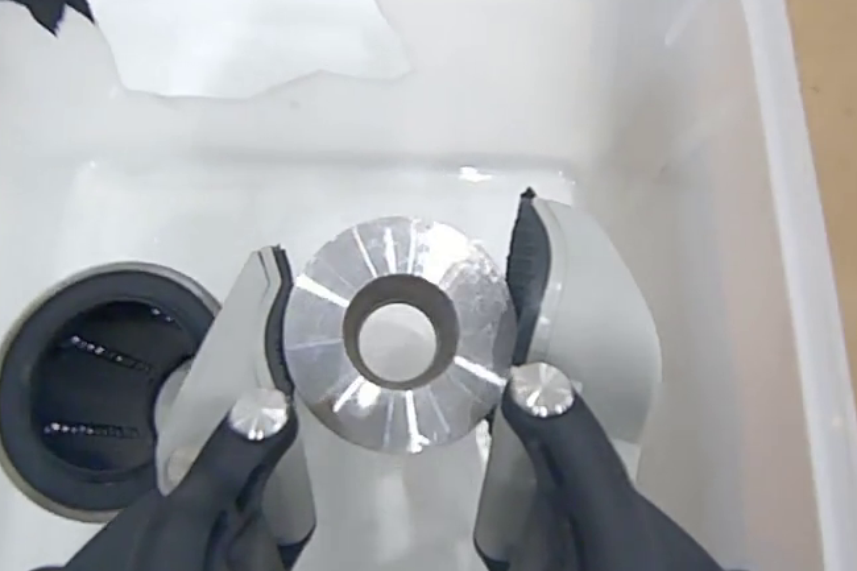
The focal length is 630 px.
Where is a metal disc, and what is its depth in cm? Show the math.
Location: (418, 264)
Endpoints: (376, 448), (419, 219)
Size in the image = sqrt((419 - 376)^2 + (448 - 219)^2) = 233 px
True size ≈ 4.1 cm
Distance from the camera = focal length * true size / size in the image = 630 * 4.1 / 233 = 11.1 cm
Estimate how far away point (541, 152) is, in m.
0.212
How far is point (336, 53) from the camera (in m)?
0.164
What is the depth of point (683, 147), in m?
0.149
